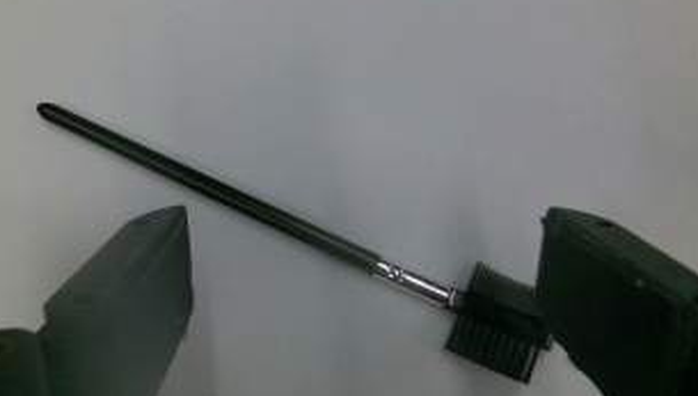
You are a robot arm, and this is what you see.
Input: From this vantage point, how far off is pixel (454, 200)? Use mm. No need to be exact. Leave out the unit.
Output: 141
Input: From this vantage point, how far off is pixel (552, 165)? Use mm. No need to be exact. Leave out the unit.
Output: 141
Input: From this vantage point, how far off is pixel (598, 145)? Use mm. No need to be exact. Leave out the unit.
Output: 141
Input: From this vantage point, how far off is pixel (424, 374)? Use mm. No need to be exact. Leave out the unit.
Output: 135
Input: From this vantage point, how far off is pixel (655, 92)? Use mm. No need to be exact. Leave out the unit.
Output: 142
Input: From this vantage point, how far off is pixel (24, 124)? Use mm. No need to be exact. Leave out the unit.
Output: 152
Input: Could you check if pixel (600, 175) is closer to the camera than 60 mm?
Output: No
